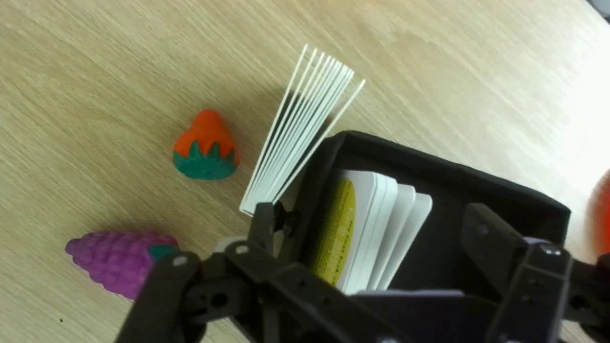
Test: the toy strawberry located at [206, 147] width greater than 0.029 m?
Yes.
how far away is the bookcase located at [453, 174] from the toy strawberry located at [206, 147]
In meters, please.
It comes to 0.166 m.
